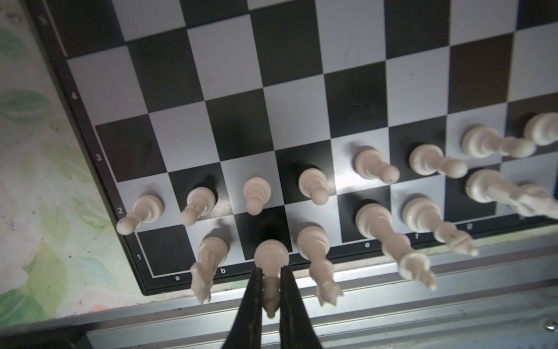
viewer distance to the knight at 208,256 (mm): 110
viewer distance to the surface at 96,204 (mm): 137
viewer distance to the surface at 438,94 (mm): 103
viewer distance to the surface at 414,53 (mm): 99
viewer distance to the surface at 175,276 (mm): 132
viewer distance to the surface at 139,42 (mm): 98
